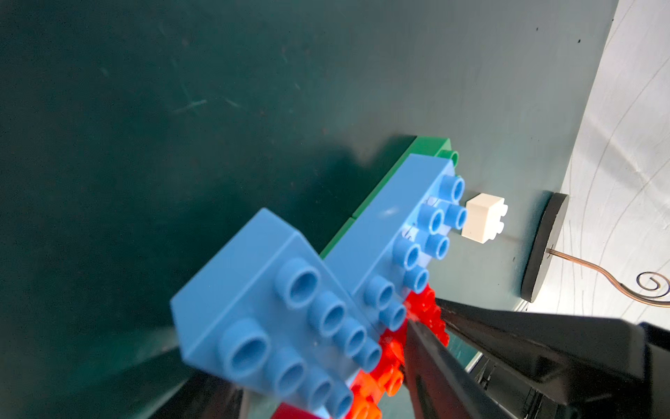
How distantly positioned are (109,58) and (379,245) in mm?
83

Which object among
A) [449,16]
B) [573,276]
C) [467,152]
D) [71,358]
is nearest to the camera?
[71,358]

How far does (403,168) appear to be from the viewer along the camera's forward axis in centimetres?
9.7

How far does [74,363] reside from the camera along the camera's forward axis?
0.206 ft

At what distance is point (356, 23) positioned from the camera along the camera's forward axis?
0.089 meters

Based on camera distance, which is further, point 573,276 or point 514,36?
point 573,276

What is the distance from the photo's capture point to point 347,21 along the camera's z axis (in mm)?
86

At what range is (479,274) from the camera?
0.878 feet

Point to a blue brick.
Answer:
[253, 283]

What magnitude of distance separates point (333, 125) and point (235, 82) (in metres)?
0.039

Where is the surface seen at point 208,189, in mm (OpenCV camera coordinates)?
(-38, -4, 72)

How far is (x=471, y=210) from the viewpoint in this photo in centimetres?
19.6

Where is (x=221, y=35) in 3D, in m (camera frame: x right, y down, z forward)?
(-0.031, -0.044, 0.065)

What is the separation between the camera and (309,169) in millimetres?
93

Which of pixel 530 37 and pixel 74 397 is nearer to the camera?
pixel 74 397

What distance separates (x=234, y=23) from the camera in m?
0.066

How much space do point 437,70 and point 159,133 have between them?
13.1cm

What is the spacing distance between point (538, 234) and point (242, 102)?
536 mm
